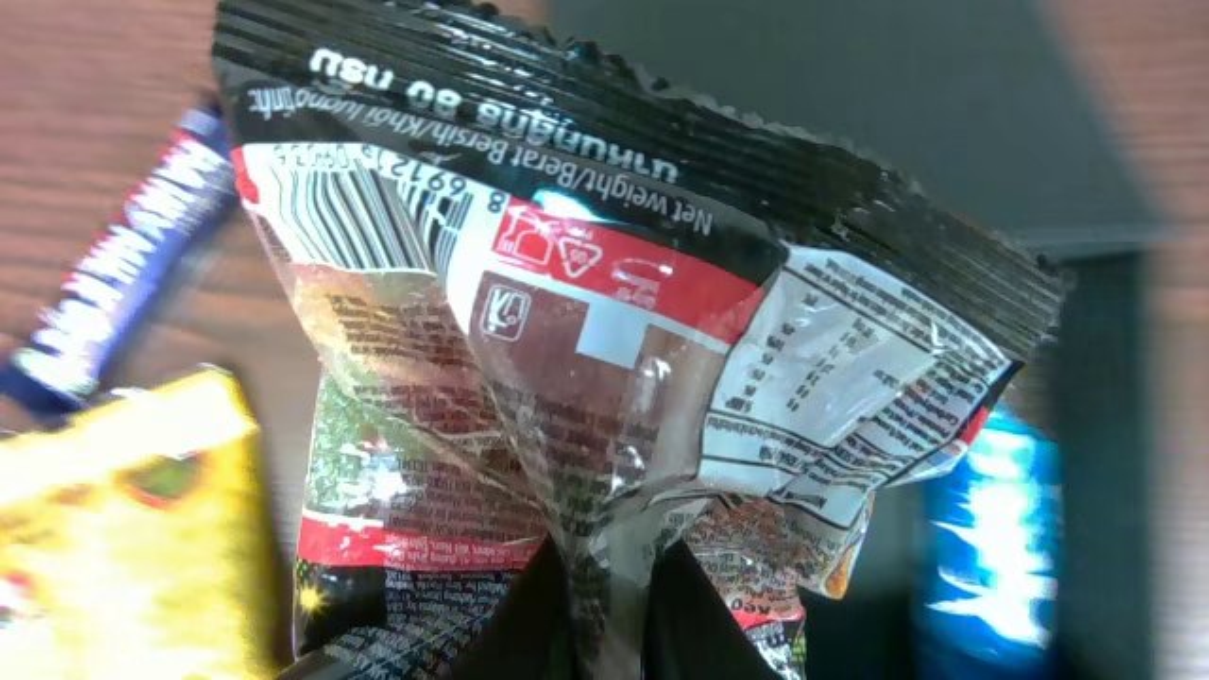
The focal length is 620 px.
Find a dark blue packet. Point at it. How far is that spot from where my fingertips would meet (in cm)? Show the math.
Where the fingertips would meet: pixel (603, 557), depth: about 9.5 cm
Dark blue packet: pixel (182, 201), depth: about 24.7 cm
Forward = object depth - fingertip depth = 24.7 - 9.5 = 15.2 cm
Right of the fingertips: about -17.3 cm
Down from the fingertips: about -9.0 cm
Distance = sqrt(forward^2 + right^2 + down^2) = sqrt(15.2^2 + (-17.3)^2 + (-9.0)^2) = 24.7 cm
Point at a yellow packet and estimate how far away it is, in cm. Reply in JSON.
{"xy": [136, 544], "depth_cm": 22.4}
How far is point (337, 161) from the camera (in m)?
0.096
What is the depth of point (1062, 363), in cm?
23.2
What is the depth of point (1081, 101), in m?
0.216
